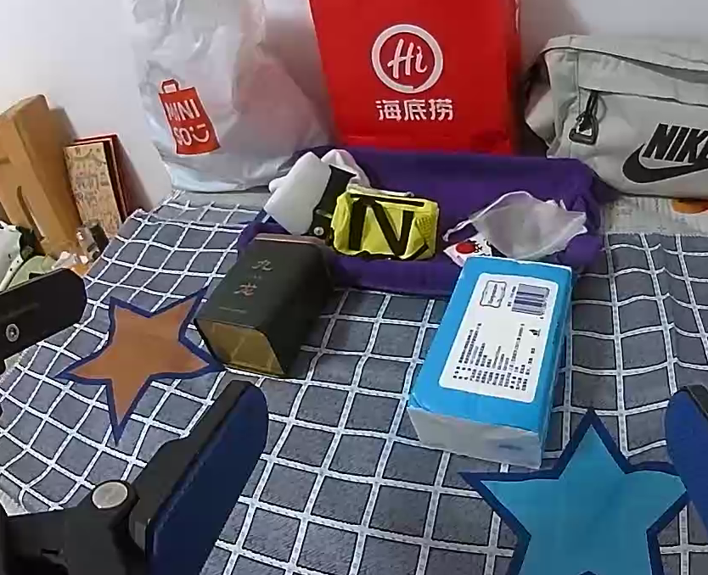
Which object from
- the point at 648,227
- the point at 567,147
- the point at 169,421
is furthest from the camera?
the point at 567,147

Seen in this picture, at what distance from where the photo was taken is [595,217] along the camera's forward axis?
0.494 m

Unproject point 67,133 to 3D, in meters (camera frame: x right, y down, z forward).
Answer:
(-0.662, -0.318, 1.013)

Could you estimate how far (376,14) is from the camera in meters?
0.535

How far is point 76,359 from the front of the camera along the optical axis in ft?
1.691

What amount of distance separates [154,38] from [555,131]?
1.653 feet

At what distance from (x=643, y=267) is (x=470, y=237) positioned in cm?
18.1

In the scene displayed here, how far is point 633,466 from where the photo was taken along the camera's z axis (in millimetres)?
309

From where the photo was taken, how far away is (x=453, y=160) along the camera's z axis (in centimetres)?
60.9

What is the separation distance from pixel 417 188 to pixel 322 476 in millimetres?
376

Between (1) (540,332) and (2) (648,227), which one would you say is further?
(2) (648,227)

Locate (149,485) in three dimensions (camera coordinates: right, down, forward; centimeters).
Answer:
(-3.8, 3.5, 8.4)

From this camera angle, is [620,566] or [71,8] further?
[71,8]

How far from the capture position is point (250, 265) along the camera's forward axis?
0.478 meters

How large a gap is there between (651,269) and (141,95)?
68.8 centimetres

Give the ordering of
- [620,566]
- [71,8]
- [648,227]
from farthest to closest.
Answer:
[71,8] > [648,227] > [620,566]

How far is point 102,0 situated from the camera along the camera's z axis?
0.771 m

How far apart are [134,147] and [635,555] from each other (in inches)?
41.16

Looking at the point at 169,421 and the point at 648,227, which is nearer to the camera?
the point at 169,421

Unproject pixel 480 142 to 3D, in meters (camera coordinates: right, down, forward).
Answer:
(0.148, -0.174, 0.596)

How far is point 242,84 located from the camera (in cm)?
58.1

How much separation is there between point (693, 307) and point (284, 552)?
0.400 metres

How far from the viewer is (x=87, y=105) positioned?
3.106ft
